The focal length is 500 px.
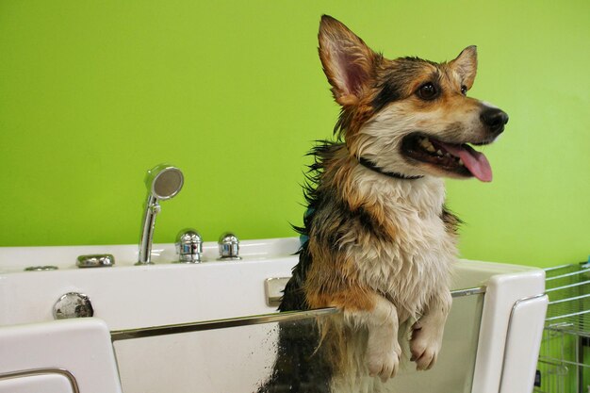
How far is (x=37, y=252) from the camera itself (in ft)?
3.82

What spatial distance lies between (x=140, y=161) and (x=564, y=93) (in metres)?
1.80

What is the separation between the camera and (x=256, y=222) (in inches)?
59.6

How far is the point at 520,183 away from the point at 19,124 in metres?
1.77

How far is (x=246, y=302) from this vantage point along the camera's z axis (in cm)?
128

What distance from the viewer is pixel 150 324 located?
1171 millimetres

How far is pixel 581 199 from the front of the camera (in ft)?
7.27

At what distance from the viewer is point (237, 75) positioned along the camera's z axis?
1.48 metres

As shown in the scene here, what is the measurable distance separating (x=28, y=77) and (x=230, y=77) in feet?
1.72

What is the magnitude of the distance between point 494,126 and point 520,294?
0.37 metres

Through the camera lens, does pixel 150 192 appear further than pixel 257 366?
Yes

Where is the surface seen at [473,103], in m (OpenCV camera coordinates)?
(0.24, -0.12, 0.67)

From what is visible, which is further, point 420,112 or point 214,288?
point 214,288

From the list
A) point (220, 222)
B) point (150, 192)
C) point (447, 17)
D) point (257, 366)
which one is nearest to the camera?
point (257, 366)

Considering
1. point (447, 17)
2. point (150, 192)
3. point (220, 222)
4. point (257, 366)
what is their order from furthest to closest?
1. point (447, 17)
2. point (220, 222)
3. point (150, 192)
4. point (257, 366)

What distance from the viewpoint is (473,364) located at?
83 centimetres

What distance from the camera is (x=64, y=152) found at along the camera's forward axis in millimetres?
1286

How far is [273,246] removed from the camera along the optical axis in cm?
144

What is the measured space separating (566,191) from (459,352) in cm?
166

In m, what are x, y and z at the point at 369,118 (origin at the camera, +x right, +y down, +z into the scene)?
(0.10, -0.11, 0.69)

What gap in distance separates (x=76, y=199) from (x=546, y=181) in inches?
70.7

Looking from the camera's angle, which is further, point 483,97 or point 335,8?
point 483,97

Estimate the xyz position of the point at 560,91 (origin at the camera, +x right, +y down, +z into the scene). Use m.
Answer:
(1.14, -0.45, 2.15)
